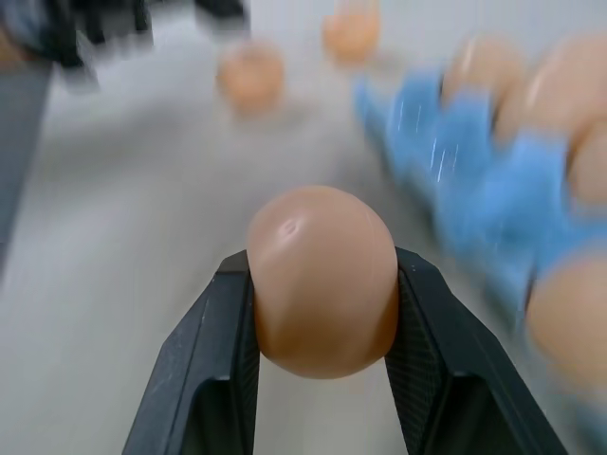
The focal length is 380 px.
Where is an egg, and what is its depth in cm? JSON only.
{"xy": [321, 251], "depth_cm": 7.1}
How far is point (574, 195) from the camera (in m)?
0.137
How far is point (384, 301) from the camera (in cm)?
7.3
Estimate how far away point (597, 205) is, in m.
0.130
